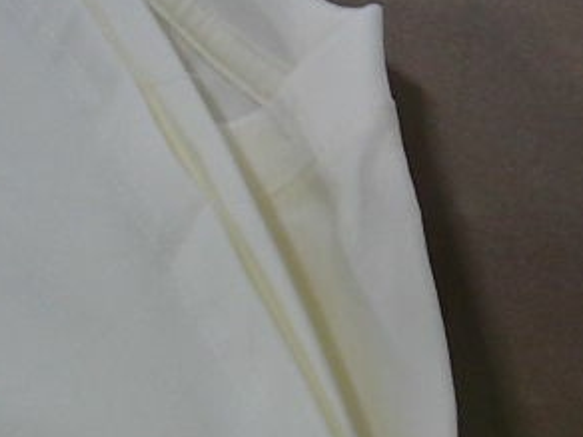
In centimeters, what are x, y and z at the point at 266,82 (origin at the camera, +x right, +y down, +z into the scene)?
(-0.6, -3.2, 22.2)

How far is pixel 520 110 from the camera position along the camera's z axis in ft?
0.640

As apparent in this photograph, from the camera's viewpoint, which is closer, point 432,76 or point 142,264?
point 432,76

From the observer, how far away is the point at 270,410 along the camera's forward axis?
0.200 meters

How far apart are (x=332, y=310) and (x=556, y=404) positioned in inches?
1.98

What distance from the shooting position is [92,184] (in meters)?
0.241

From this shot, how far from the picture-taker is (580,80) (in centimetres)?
19.0

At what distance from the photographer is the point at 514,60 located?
0.646 ft

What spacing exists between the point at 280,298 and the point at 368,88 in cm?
5.2

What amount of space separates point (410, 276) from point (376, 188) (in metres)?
0.022

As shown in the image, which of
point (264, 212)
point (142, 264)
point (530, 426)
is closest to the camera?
point (530, 426)

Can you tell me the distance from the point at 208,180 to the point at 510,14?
7.9cm

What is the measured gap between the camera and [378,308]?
192mm

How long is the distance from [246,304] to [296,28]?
0.216 feet

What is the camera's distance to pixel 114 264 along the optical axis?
0.236 m

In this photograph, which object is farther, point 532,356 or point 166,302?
point 166,302

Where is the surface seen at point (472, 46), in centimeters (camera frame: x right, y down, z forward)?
(4.0, -3.8, 20.1)

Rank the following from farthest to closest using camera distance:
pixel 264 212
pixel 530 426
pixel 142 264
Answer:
pixel 142 264, pixel 264 212, pixel 530 426

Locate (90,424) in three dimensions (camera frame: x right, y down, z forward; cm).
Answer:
(-4.9, 5.1, 23.1)

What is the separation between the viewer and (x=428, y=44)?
8.11 inches

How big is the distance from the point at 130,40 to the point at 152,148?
0.029 m

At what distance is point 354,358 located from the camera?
0.618ft
